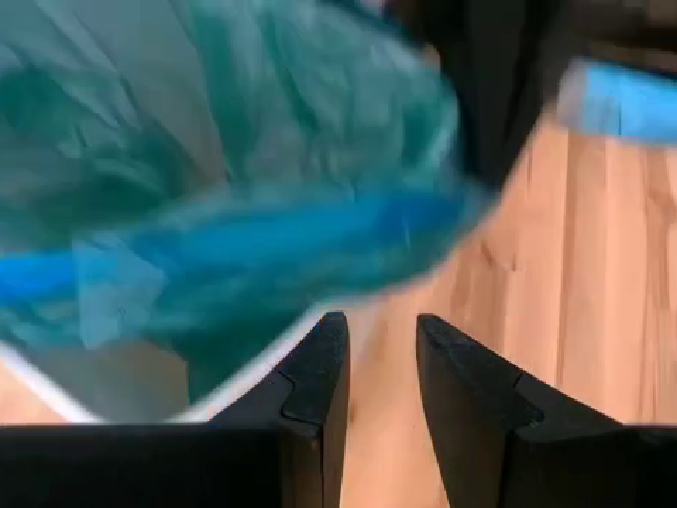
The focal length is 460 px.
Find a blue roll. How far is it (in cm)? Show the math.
Location: (628, 102)
Edge pixels: (621, 140), (634, 69)
Span in pixels = √((634 - 621)² + (140 - 69)²) = 72 px
Real span ≈ 8.6 cm
Distance = focal length × real span / span in pixels = 460 × 8.6 / 72 = 54.9 cm
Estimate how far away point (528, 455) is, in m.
0.056
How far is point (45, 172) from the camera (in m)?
0.206
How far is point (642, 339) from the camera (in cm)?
42.6
